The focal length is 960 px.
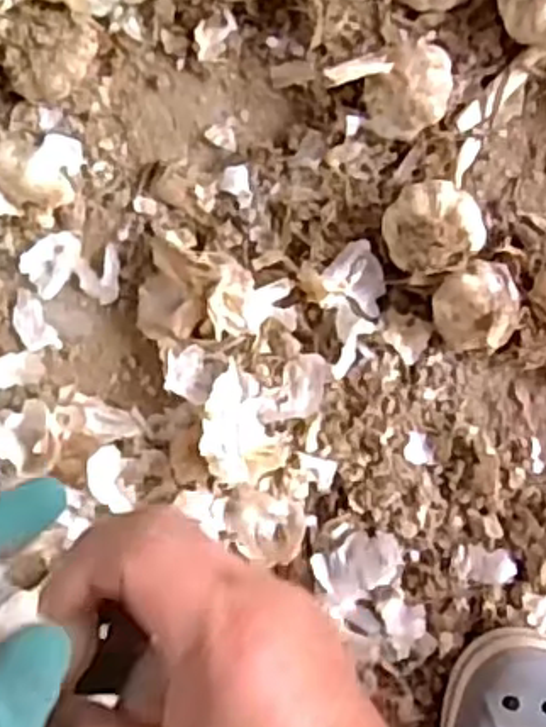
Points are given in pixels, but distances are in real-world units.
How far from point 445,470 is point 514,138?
8.41 inches

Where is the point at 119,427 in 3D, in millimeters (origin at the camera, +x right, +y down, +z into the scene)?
(-87, 37, 556)

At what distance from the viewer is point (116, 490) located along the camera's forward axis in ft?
1.786

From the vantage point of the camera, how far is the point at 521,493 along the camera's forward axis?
56.4 centimetres

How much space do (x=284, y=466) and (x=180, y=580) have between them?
10.40 inches

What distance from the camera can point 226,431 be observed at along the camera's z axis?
53.1 cm

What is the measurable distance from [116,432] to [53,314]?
80mm

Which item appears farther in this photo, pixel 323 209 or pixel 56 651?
pixel 323 209

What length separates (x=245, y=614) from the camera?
0.297 m

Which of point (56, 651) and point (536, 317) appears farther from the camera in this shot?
point (536, 317)

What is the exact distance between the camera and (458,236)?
1.783ft

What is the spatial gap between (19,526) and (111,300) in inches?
10.05

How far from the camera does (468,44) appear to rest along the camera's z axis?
1.916 ft

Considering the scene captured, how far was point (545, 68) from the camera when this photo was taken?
587 millimetres

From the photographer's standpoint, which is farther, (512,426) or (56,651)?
(512,426)

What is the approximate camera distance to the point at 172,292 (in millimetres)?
562

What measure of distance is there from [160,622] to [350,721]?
0.069 meters

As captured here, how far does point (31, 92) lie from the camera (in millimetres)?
560

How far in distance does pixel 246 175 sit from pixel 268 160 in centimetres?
1.8

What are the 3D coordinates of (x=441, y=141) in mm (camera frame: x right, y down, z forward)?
(104, -137, 579)

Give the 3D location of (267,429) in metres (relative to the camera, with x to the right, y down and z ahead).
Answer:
(-0.003, 0.039, 0.564)
